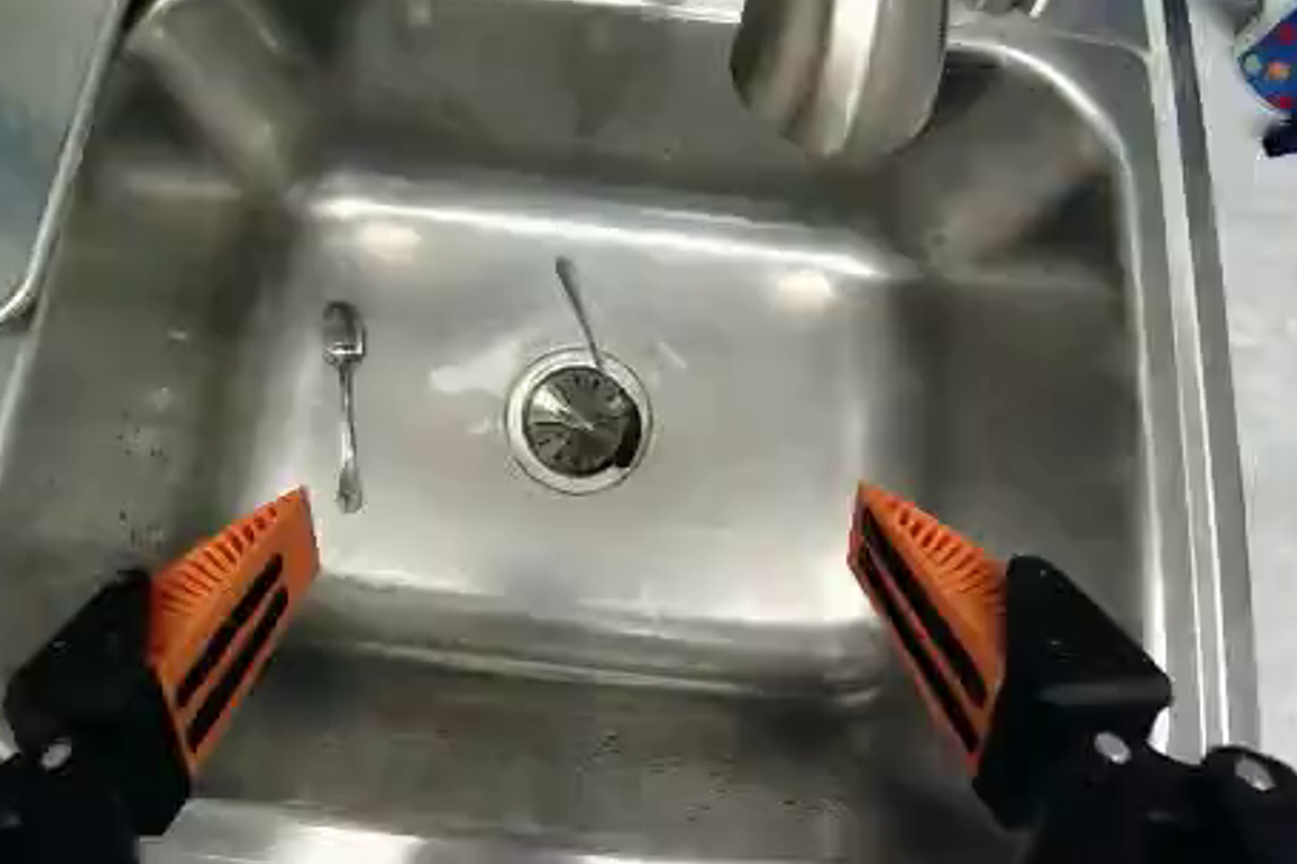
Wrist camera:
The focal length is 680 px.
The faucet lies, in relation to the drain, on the right side of it in the image.
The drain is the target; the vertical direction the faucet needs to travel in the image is down.
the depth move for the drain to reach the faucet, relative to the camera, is closer
